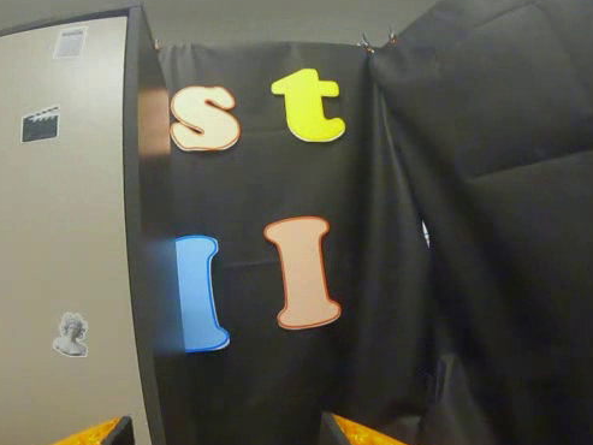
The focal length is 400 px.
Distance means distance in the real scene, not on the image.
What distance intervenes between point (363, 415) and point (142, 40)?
104.1 cm

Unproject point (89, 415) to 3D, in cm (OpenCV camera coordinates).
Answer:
(-20.7, 22.6, 30.3)

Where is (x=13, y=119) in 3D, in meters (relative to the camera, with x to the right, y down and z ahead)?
(-0.312, -0.146, 0.335)

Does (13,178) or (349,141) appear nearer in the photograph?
(13,178)

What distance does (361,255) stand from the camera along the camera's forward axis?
100.9 centimetres

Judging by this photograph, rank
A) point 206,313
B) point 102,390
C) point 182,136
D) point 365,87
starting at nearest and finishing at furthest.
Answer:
1. point 102,390
2. point 206,313
3. point 182,136
4. point 365,87

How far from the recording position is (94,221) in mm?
341

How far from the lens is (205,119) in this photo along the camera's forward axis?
39.55 inches

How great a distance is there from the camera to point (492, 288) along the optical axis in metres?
0.733

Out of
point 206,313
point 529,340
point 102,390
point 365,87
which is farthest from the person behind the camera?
point 365,87

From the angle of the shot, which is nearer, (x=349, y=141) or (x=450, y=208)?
(x=450, y=208)

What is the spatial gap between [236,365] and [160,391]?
535mm

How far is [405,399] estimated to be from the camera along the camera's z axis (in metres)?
0.873

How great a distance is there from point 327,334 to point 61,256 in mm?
738

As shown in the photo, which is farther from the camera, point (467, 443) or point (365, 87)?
point (365, 87)

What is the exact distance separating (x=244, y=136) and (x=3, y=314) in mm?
830

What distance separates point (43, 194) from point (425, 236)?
880 mm

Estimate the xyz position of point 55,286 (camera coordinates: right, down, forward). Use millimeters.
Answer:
(-238, 70, 320)

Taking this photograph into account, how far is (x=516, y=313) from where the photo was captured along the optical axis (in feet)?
2.164

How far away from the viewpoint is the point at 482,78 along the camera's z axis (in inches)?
29.27

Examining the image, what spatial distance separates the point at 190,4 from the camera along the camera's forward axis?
4.133 ft

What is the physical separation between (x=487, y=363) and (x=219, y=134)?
92.7 centimetres

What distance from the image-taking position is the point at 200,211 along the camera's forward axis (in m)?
0.927
